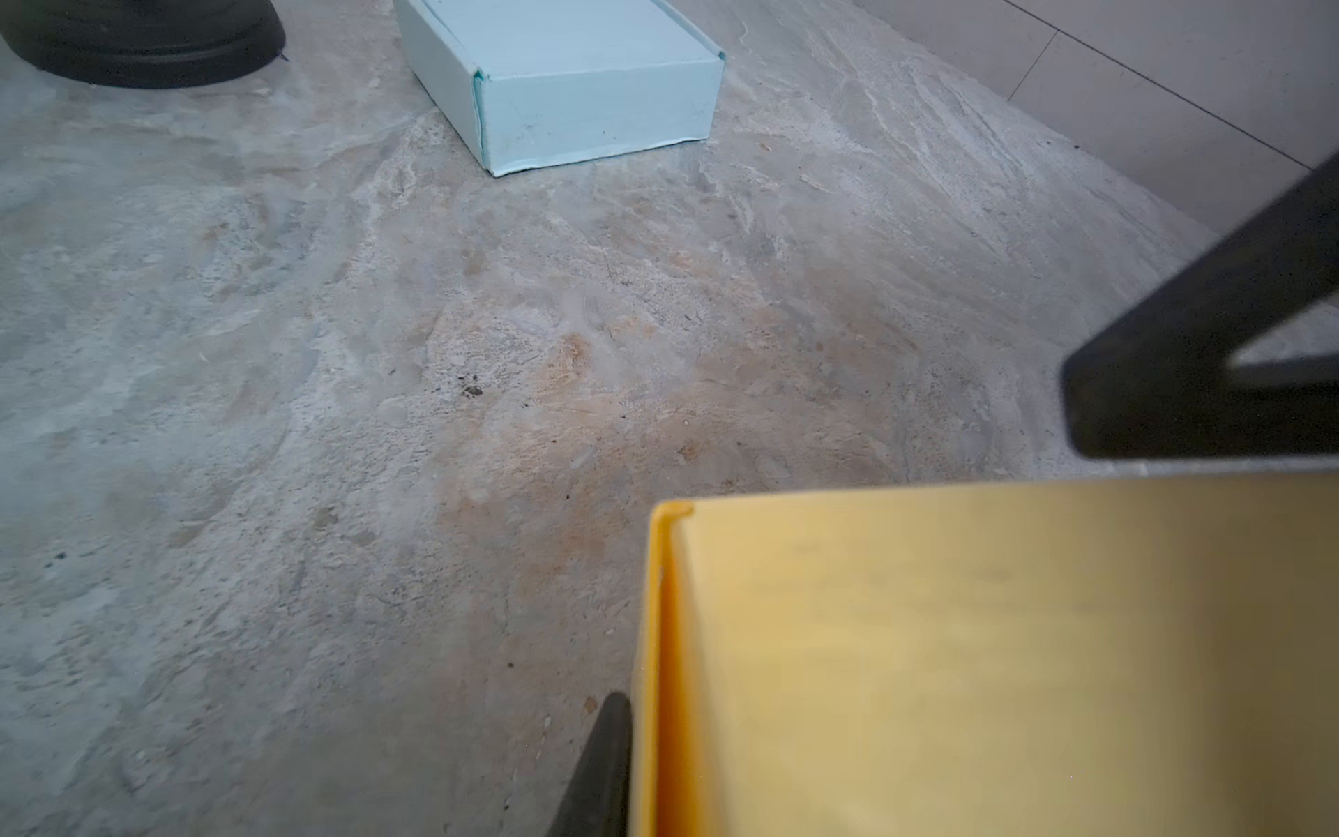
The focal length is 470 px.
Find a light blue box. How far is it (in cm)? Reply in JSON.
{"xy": [555, 82], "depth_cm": 22.8}
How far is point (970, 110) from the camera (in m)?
0.432
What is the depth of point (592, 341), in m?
0.200
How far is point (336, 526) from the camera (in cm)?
14.2
